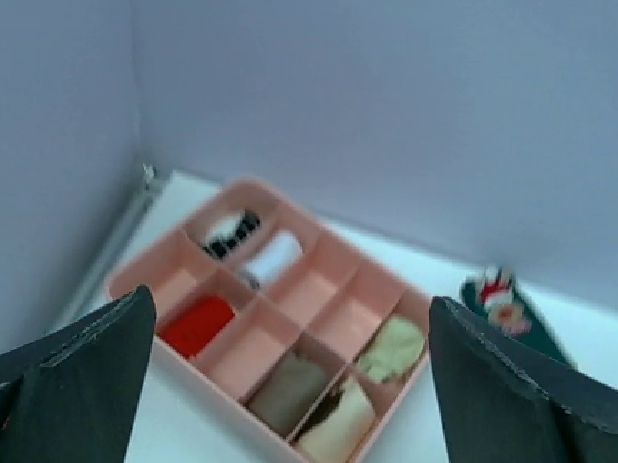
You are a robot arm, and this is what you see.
the spot at pixel column 538, row 232 z distance from camera (centimetres): 69.6
depth at the spot at pixel column 461, row 292 (centimetres): 73.1
depth of the spot at pixel column 354, row 297 (centimetres): 68.5
viewer distance to the spot at pixel column 228, row 436 (centimetres): 57.0
the spot at pixel column 528, row 245 range from camera (centimetres): 71.6
camera depth of the spot at pixel column 225, row 103 (centimetres): 67.3
the spot at pixel column 185, row 209 distance to camera (centimetres): 73.9
